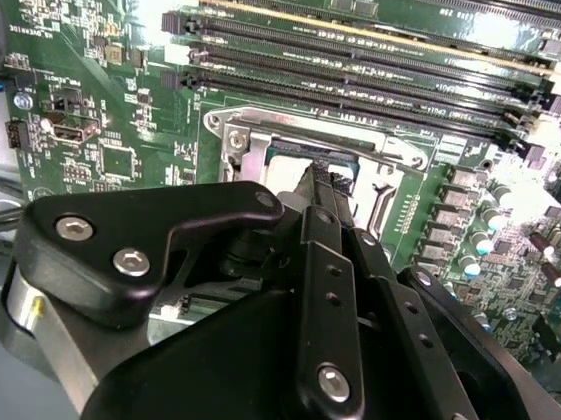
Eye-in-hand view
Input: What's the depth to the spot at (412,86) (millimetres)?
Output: The spot at (412,86) sits about 164 mm away.
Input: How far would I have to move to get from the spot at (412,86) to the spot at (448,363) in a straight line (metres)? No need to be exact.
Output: Somewhere around 0.12 m.
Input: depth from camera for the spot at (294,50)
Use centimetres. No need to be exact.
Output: The camera is 16 cm from the spot at (294,50).
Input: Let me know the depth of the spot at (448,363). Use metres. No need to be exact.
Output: 0.08 m from the camera.
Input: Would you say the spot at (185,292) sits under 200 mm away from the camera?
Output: yes
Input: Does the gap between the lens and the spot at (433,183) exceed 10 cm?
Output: yes
